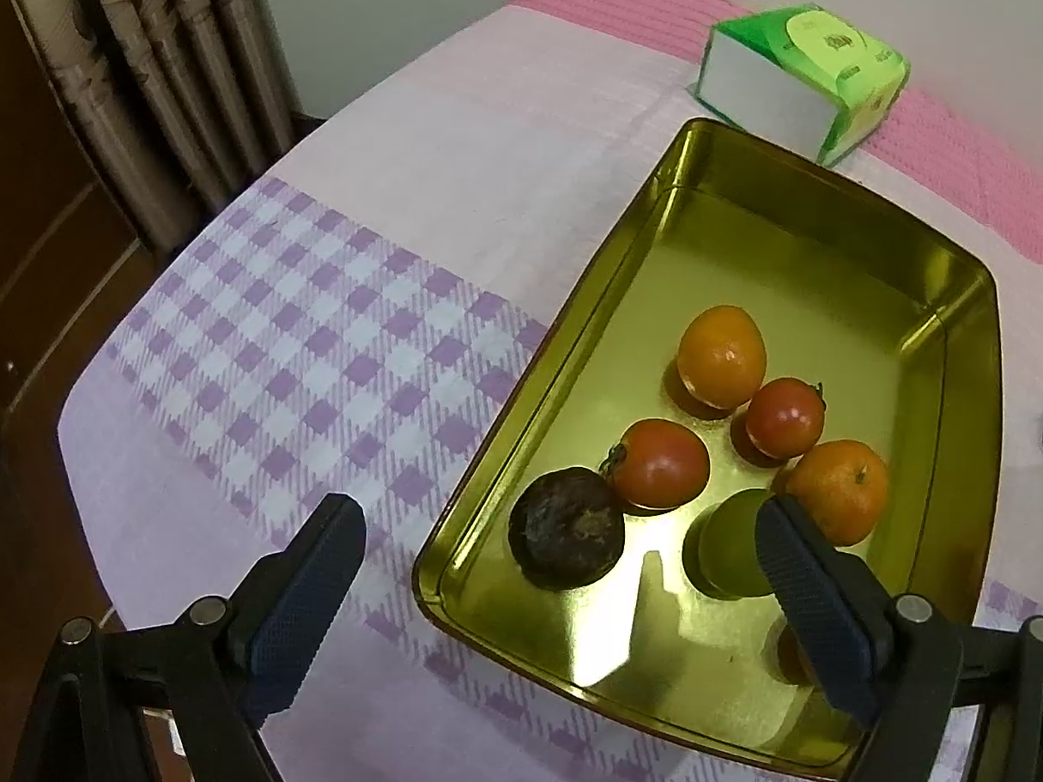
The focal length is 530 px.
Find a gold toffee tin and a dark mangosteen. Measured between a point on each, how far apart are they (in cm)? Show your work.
Gold toffee tin: at (961, 457), depth ≈ 17.9 cm
Dark mangosteen: at (566, 526), depth ≈ 15.9 cm
Offset across the image ≈ 17.3 cm
Depth offset = 17.9 − 15.9 = 2.0 cm
Total distance = √(offset across the image² + depth offset²) = √(17.3² + 2.0²) = 17.4 cm
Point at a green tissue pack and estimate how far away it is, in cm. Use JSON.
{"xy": [805, 84], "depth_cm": 24.5}
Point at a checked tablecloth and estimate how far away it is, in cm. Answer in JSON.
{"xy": [290, 329], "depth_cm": 21.9}
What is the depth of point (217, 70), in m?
0.71
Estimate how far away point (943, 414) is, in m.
0.21
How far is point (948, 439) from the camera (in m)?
0.20
